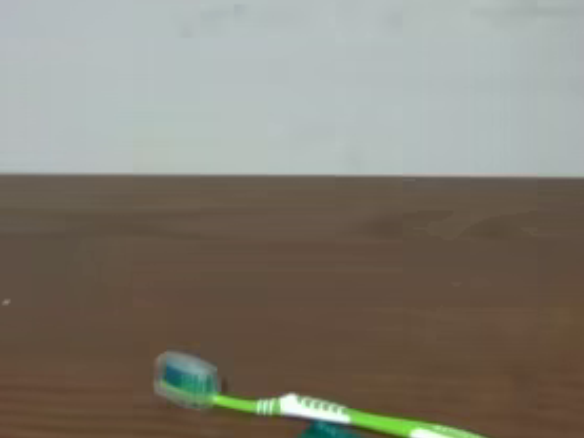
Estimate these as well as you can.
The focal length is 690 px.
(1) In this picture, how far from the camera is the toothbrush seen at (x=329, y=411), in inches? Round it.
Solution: The depth is 13 inches.
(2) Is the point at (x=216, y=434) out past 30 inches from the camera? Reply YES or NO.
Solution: NO
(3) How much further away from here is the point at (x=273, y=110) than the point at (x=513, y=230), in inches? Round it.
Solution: It's 4 inches farther away.
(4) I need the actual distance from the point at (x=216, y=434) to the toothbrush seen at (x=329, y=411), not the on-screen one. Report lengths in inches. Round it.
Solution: The distance is about 2 inches.
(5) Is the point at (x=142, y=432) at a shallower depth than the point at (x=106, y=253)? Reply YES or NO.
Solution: YES
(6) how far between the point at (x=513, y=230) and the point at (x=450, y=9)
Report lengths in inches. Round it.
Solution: roughly 7 inches
